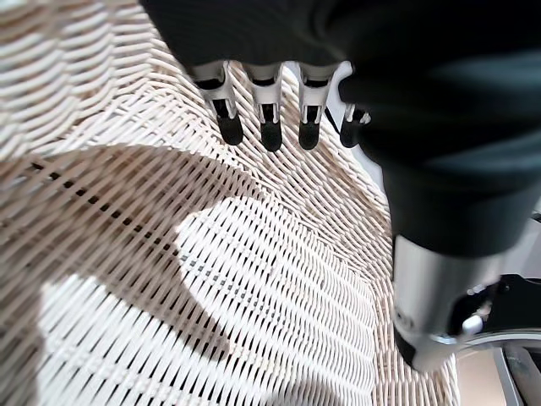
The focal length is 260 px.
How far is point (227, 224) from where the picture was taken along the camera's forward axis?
181 mm

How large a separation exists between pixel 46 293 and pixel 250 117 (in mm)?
157

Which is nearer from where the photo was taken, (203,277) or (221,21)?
(221,21)

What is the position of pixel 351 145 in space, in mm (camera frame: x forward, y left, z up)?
(144, -41, 40)

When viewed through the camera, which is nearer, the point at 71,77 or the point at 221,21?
the point at 221,21

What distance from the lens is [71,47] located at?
0.355ft

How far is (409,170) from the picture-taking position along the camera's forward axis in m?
0.055

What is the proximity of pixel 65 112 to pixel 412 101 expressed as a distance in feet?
0.470

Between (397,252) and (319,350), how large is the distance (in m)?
0.158

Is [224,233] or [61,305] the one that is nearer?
[61,305]

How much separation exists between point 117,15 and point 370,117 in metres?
0.134

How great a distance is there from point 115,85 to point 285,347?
7.48 inches

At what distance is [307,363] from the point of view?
18.9cm

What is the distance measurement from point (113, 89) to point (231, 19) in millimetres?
118

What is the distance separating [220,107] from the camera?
11.5cm

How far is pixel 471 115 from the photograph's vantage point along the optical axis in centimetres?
4.5

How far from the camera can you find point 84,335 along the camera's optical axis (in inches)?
4.21

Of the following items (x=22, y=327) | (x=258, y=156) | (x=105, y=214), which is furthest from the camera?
(x=258, y=156)

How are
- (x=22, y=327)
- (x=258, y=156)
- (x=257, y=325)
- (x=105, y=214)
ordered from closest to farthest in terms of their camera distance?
(x=22, y=327)
(x=105, y=214)
(x=257, y=325)
(x=258, y=156)

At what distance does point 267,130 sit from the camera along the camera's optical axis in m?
0.134

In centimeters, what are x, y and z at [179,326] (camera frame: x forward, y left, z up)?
(13.5, 4.9, -5.5)

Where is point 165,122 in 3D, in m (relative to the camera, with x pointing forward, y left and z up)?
(0.170, 0.071, 0.062)

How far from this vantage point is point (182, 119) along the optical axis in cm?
18.1
